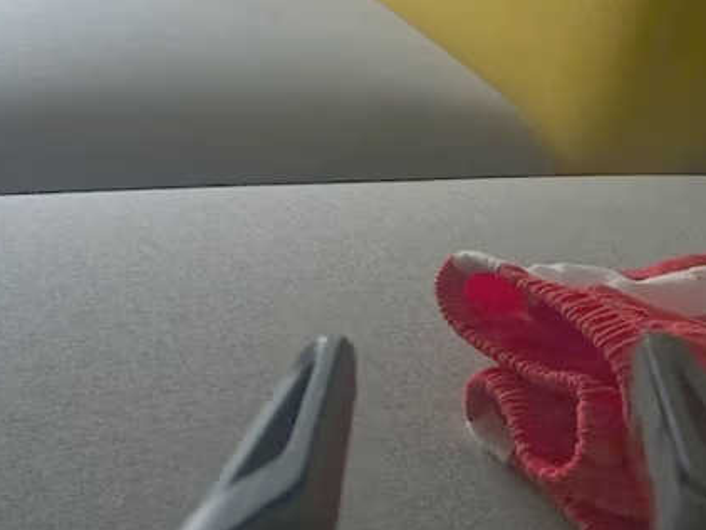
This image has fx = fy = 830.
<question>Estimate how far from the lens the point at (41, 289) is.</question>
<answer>Around 33.8 centimetres.</answer>
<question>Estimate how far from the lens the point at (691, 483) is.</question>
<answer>Around 7.7 centimetres.</answer>
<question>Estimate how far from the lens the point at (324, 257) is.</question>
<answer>Around 38.0 centimetres.</answer>
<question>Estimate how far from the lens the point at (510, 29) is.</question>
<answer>Around 82.7 centimetres.</answer>
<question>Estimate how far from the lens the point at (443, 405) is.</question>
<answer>Around 29.6 centimetres.</answer>
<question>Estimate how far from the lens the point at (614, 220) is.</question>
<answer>Around 44.8 centimetres.</answer>
